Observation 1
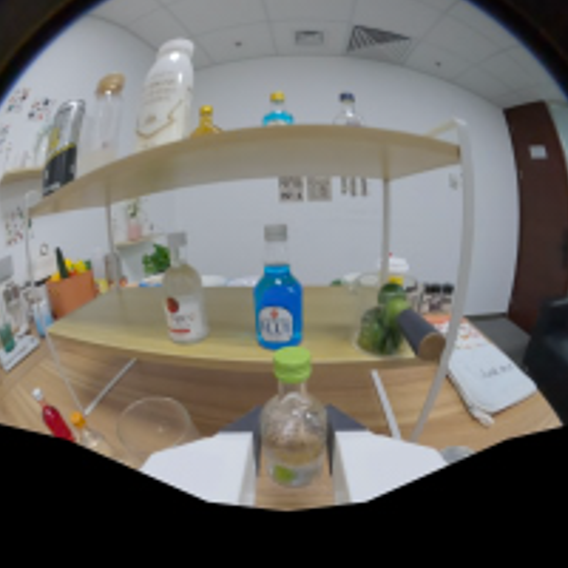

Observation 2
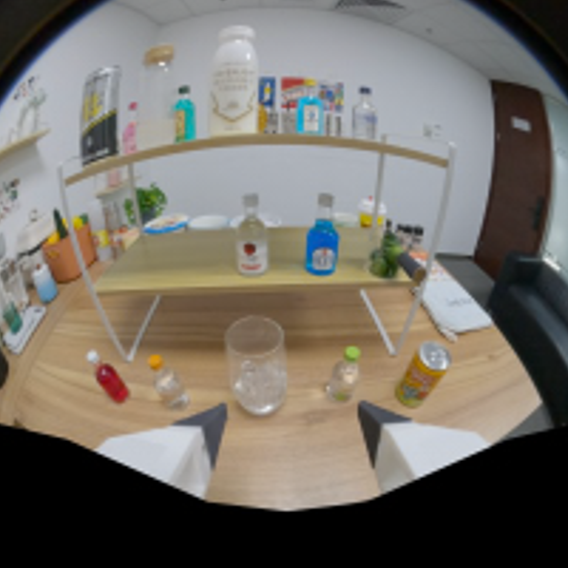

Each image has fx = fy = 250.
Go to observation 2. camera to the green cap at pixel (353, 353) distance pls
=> 27.2 centimeters
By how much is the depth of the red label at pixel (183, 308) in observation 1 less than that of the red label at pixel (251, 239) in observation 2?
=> 8.4 centimeters
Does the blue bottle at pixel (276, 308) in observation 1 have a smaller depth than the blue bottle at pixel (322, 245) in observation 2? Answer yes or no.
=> yes
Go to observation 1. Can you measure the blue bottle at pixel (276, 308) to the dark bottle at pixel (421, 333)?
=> 10.5 centimeters
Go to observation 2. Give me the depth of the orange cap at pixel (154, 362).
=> 25.9 centimeters
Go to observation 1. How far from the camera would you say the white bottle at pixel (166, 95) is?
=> 14.4 centimeters
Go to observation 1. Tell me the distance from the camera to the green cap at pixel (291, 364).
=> 9.7 centimeters
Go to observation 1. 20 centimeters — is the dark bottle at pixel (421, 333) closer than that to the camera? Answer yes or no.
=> yes
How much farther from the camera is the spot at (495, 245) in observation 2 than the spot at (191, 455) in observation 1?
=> 195.2 centimeters
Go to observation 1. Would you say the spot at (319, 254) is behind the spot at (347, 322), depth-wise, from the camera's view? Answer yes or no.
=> yes
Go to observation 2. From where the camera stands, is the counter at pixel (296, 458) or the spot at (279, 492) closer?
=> the spot at (279, 492)
